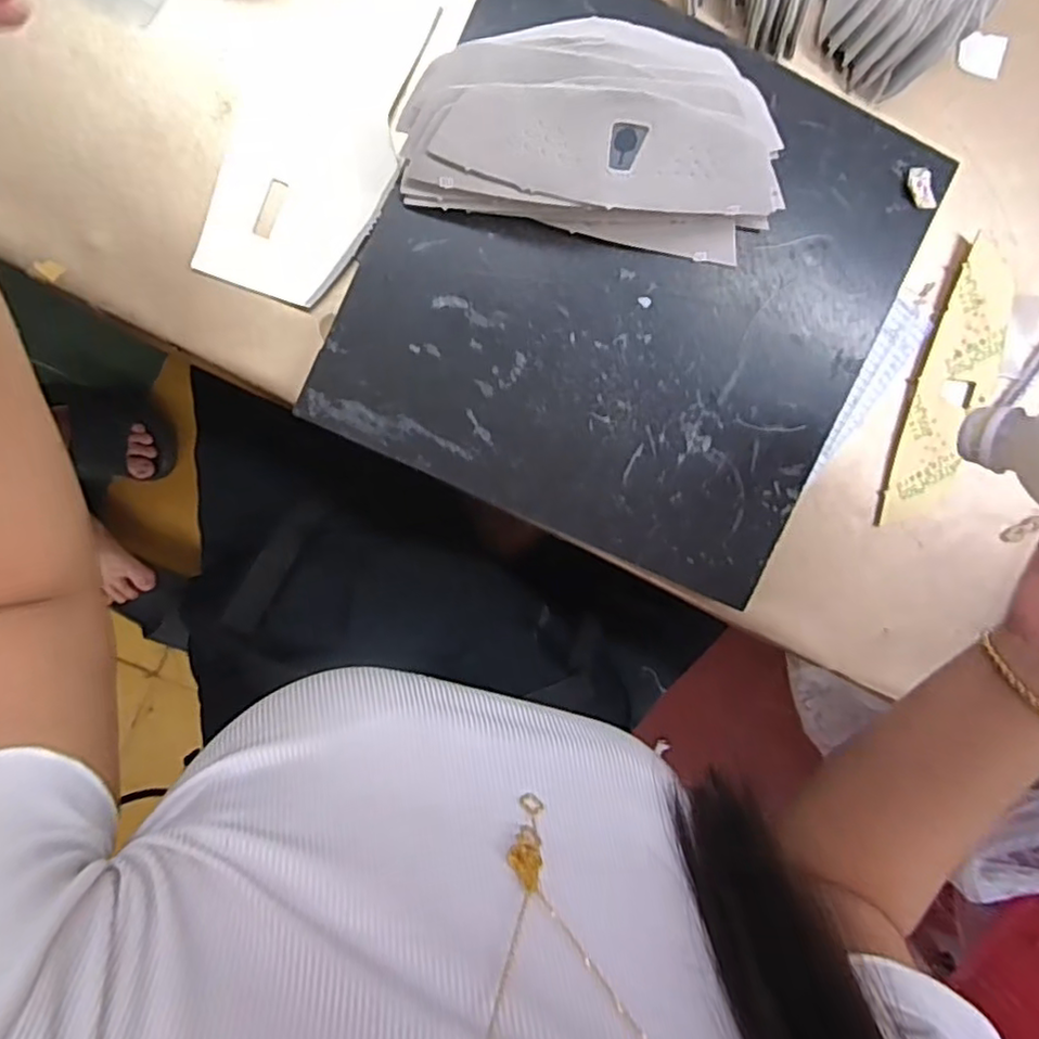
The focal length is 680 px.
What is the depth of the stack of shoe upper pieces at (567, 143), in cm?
36.7
